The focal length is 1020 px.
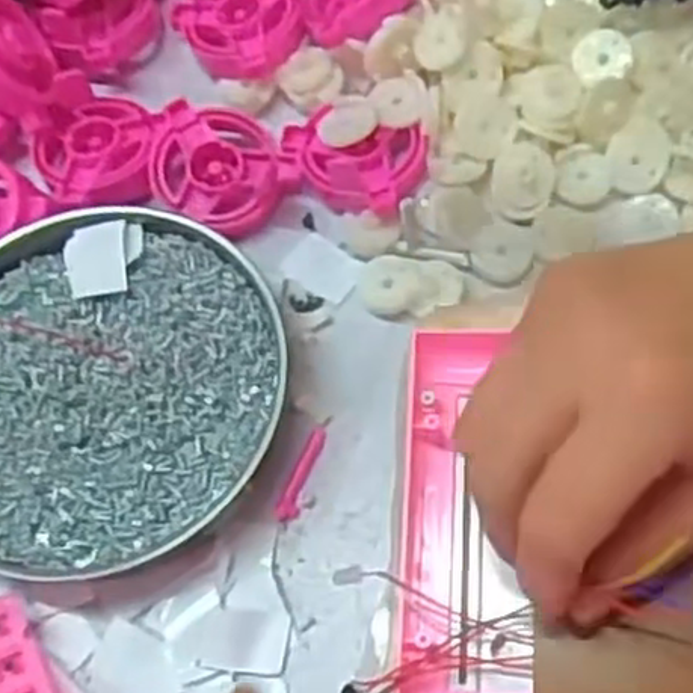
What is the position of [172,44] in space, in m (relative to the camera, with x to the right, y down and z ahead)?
(-0.069, -0.123, 0.453)

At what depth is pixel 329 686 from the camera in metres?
0.334

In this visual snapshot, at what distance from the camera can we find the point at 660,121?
1.267ft

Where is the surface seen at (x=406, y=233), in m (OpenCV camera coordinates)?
(0.024, -0.042, 0.393)

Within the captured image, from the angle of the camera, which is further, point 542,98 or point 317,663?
point 542,98

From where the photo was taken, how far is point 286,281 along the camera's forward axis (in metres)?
0.399

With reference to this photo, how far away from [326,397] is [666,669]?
0.158 m

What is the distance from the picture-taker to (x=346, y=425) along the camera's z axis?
0.374m

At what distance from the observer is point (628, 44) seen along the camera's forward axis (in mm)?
391

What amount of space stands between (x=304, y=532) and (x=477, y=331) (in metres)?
0.095

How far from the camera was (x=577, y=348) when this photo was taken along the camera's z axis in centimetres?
24.4

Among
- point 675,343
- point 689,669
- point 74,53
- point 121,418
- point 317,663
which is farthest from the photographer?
point 74,53

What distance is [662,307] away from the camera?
247 millimetres

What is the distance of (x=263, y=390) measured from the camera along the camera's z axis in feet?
1.213

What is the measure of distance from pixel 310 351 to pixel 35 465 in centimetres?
10.4

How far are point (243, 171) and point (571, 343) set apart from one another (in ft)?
0.661

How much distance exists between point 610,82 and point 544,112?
0.027 m

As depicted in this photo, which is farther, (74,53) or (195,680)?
(74,53)

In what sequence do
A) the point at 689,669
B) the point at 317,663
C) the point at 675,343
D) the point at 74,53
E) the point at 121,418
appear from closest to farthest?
the point at 675,343
the point at 689,669
the point at 317,663
the point at 121,418
the point at 74,53

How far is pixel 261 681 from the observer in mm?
338

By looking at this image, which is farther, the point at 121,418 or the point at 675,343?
the point at 121,418

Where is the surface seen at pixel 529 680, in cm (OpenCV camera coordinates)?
(5.5, 10.1, 29.6)

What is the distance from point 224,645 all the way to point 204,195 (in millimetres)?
170
